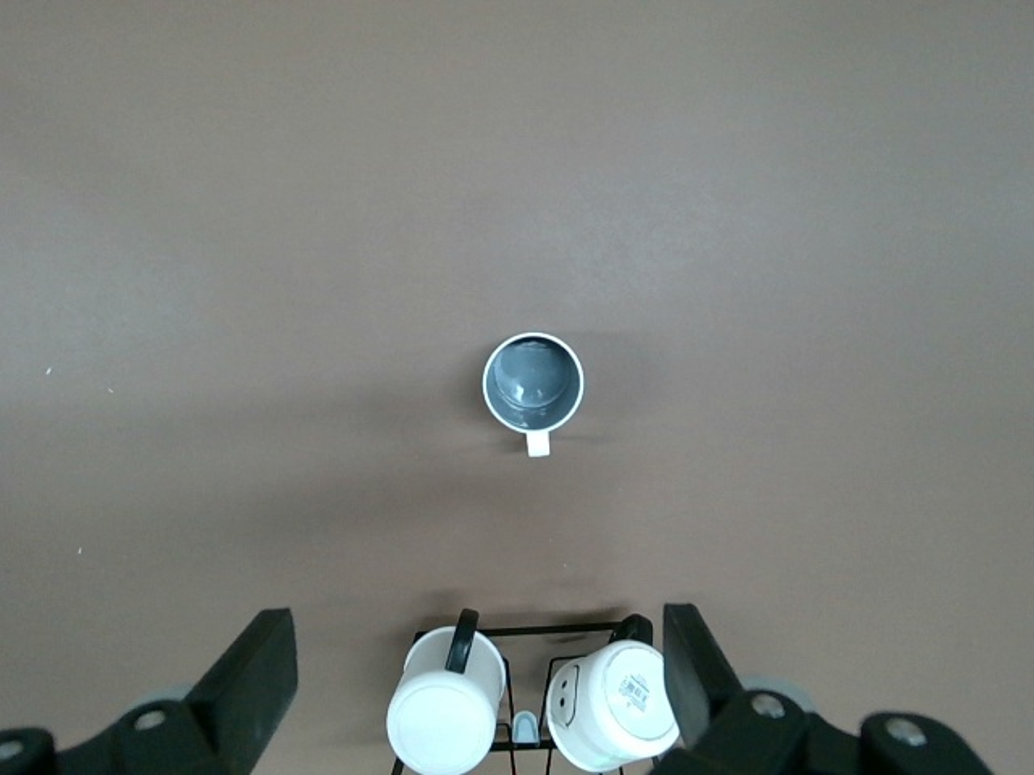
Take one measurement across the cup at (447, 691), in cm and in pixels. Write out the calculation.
Real size ≈ 8.3 cm
Opposite edges: (399, 681), (498, 703)
Size in pixels = √((498 - 399)² + (703 - 681)²) = 101 px
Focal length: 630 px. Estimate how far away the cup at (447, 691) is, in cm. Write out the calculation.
Distance = focal length × real size / size in pixels = 630 × 8.3 / 101 = 51.8 cm
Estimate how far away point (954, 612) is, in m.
0.631
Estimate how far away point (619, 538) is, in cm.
62.9
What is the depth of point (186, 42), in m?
0.570
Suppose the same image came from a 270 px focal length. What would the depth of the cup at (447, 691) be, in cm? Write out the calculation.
Distance = focal length × real size / size in pixels = 270 × 8.3 / 101 = 22.2 cm
